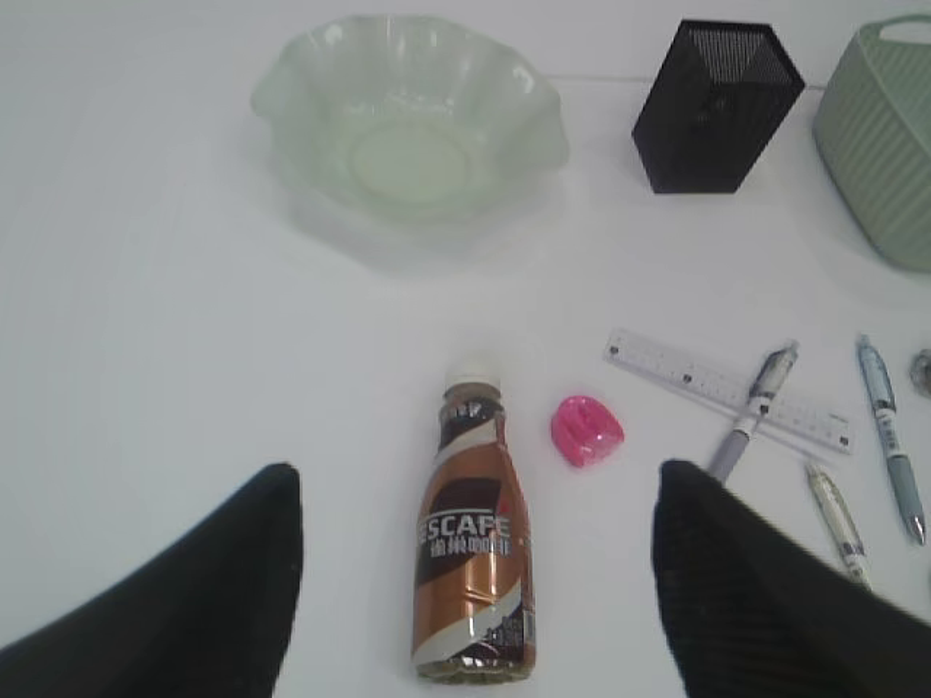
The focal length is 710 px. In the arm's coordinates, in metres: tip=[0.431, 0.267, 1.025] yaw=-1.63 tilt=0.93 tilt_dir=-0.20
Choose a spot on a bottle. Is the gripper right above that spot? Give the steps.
Bottle: at (473, 585)
Going straight down, the gripper lands at: (364, 681)
Gap right in the image ≈ 0.042 m
Gap up in the image ≈ 0.034 m
Image right, in the arm's axes = (cos(yaw), sin(yaw)) = (cos(-1.63), sin(-1.63)) = (-0.059, -0.998)
Image up, in the arm's axes = (-sin(yaw), cos(yaw)) = (0.998, -0.059)
Move = gap right × image right + gap up × image up = 0.042 × (-0.059, -0.998) + 0.034 × (0.998, -0.059) = (0.031, -0.044) m
Target = tip + move = (0.431, 0.267) + (0.031, -0.044) = (0.462, 0.223) m
Length of the move = √(0.031² + (-0.044)²) = 0.054 m
Lined up (within 0.02 m)? 0.054 ≥ 0.02, so no
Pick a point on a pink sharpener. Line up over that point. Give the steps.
Pink sharpener: at (586, 432)
Going straight down, the gripper lands at: (364, 681)
Gap right in the image ≈ 0.118 m
Gap up in the image ≈ 0.132 m
Image right, in the arm's axes = (cos(yaw), sin(yaw)) = (cos(-1.63), sin(-1.63)) = (-0.059, -0.998)
Image up, in the arm's axes = (-sin(yaw), cos(yaw)) = (0.998, -0.059)
Move = gap right × image right + gap up × image up = 0.118 × (-0.059, -0.998) + 0.132 × (0.998, -0.059) = (0.125, -0.126) m
Target = tip + move = (0.431, 0.267) + (0.125, -0.126) = (0.556, 0.141) m
Length of the move = √(0.125² + (-0.126)²) = 0.177 m
Lined up already (within 0.02 m)? 0.177 ≥ 0.02, so no
